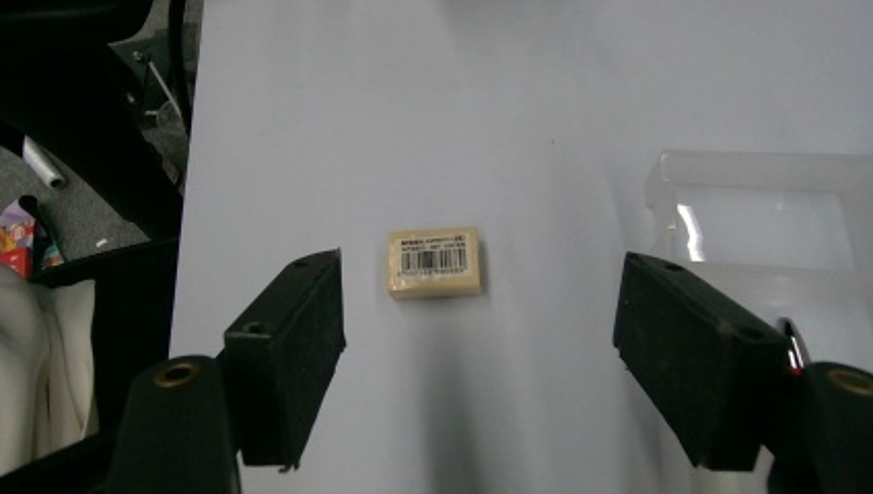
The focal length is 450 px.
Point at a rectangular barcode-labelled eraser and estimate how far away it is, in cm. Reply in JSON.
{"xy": [431, 254], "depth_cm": 15.9}
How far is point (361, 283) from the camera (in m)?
0.171
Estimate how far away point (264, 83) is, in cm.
21.7
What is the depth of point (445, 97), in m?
0.202
